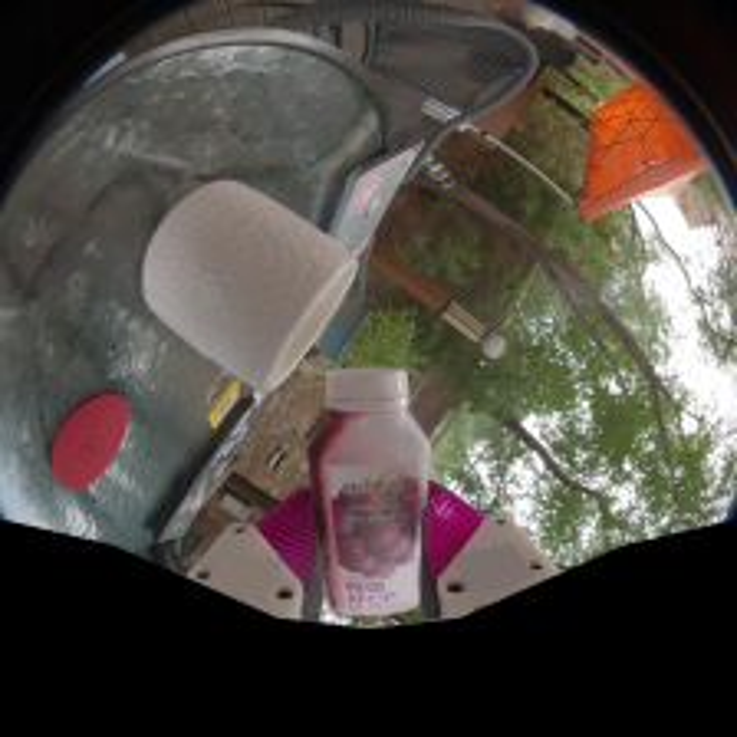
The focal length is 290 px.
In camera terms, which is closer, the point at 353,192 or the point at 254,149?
the point at 254,149

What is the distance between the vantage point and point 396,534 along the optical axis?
10.6cm

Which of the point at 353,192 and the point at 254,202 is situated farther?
the point at 353,192

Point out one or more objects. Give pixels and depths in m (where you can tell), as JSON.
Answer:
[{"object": "small white bottle", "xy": [370, 488], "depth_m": 0.108}, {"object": "glass table", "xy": [133, 199]}, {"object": "small red lid", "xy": [93, 439]}, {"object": "white cup", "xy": [248, 274], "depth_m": 0.110}]

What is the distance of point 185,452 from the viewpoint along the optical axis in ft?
1.241

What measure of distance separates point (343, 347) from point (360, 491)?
0.519m

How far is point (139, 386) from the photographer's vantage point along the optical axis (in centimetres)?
18.6

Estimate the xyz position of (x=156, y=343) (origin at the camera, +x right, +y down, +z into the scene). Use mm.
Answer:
(-172, -19, 183)

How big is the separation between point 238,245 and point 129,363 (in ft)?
0.463

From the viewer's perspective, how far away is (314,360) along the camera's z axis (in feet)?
2.134

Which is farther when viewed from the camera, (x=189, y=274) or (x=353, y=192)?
(x=353, y=192)

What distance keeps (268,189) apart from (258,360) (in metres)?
0.154

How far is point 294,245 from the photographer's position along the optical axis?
0.119 meters

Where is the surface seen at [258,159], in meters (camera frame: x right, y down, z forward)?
(-0.076, -0.141, 0.145)

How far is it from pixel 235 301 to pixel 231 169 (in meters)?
0.102

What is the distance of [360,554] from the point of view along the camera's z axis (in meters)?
0.106

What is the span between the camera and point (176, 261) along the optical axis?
0.357ft

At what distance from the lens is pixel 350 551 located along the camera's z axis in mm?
107
